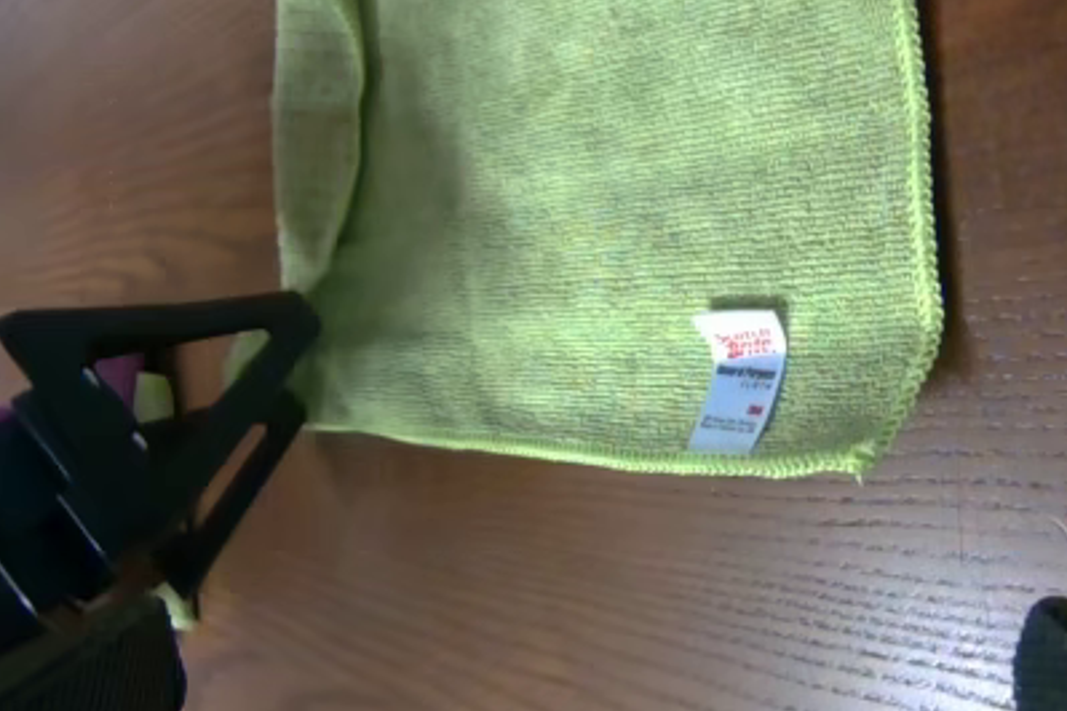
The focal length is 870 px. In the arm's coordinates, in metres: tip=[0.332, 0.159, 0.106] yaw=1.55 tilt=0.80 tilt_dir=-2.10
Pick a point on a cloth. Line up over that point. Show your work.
Cloth: pixel (603, 84)
Going straight down, the gripper lands at: (960, 484)
Error right in the image ≈ -0.098 m
Error up in the image ≈ 0.096 m
Image right, in the arm's axes = (cos(yaw), sin(yaw)) = (cos(1.55), sin(1.55)) = (0.021, 1.000)
Image up, in the arm's axes = (-sin(yaw), cos(yaw)) = (-1.000, 0.021)
Move = error right · image right + error up · image up = -0.098 · (0.021, 1.000) + 0.096 · (-1.000, 0.021) = (-0.098, -0.096) m
Goal = tip + move = (0.332, 0.159) + (-0.098, -0.096) = (0.234, 0.063) m
Distance to move = √((-0.098)² + (-0.096)²) = 0.137 m
Lined up already (within 0.02 m)? 0.137 ≥ 0.02, so no
